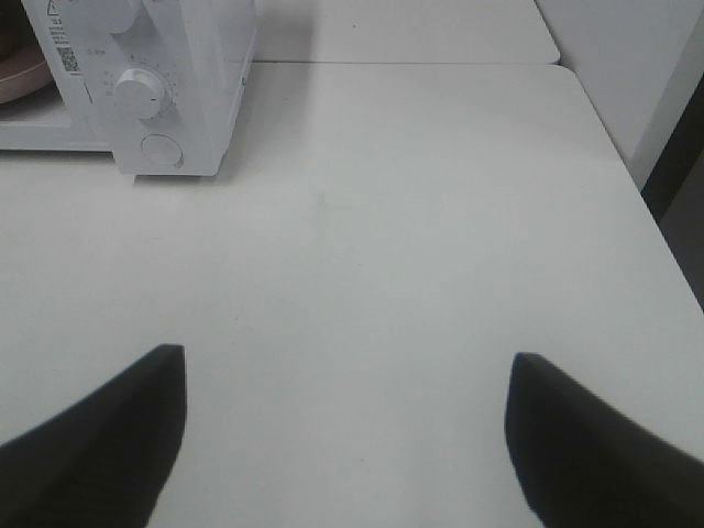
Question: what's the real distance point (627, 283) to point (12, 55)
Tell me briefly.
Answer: Looks like 64.6cm.

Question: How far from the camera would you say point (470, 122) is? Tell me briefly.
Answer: I'd say 60.9cm.

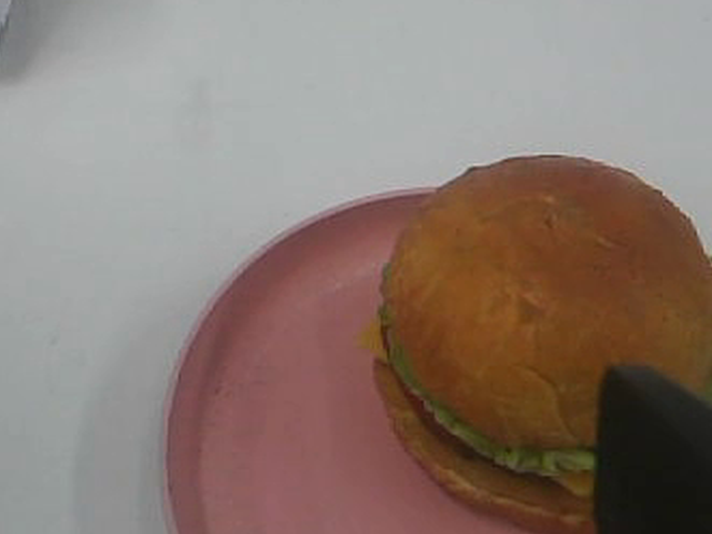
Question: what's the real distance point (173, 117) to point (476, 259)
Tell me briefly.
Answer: Looks like 22.1cm.

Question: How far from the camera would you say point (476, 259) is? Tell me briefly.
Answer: I'd say 32.4cm.

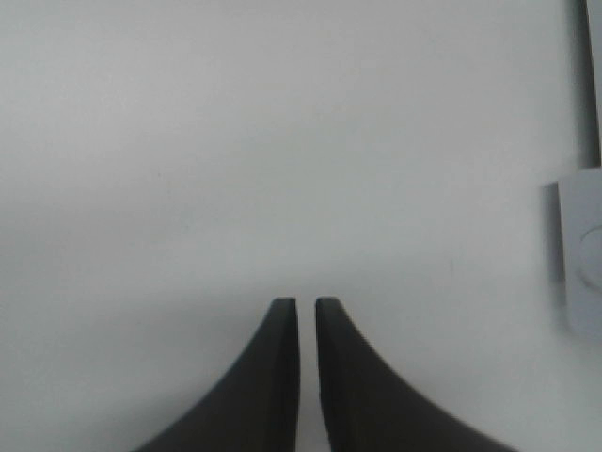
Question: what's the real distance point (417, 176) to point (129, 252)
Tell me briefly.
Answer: Looks like 16.1cm.

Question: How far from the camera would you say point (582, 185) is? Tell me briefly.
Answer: I'd say 26.2cm.

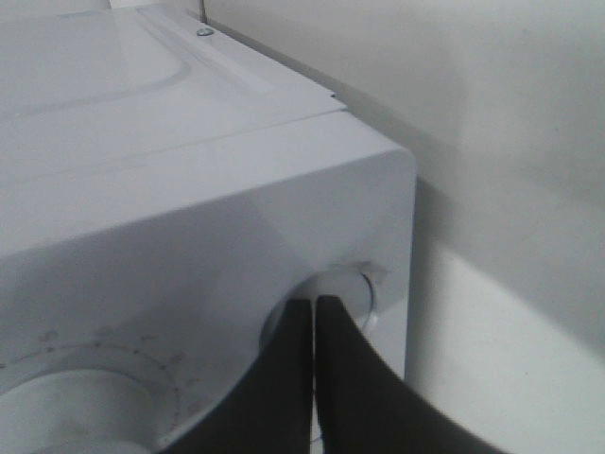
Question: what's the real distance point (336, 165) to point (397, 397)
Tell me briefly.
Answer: Looks like 5.5cm.

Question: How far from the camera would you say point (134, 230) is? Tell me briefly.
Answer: I'd say 9.1cm.

